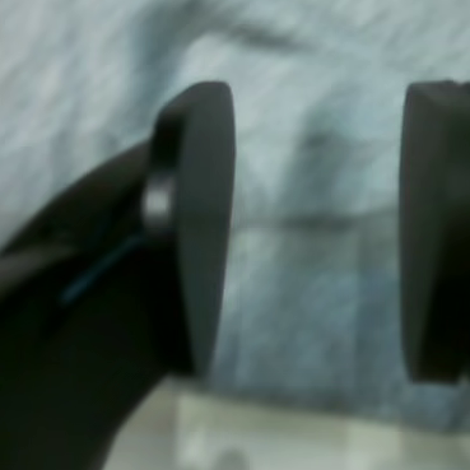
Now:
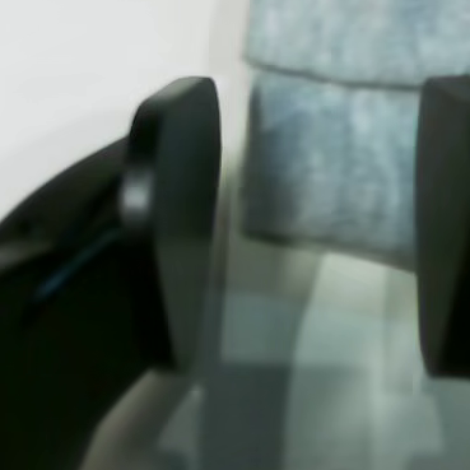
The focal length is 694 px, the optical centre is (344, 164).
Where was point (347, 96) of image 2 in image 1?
hidden
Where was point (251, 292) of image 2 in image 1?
out of view
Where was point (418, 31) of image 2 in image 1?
hidden
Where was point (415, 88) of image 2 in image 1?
hidden
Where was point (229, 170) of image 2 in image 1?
out of view
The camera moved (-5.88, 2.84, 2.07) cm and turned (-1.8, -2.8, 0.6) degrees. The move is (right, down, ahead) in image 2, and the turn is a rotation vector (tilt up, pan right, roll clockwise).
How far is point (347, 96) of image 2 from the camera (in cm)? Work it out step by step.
Same point in image 1: hidden, so can't triangulate
Estimated depth ≈ 14.3 cm
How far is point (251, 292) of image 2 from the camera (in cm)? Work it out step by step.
Same point in image 1: out of view, so can't triangulate
Estimated depth ≈ 13.8 cm
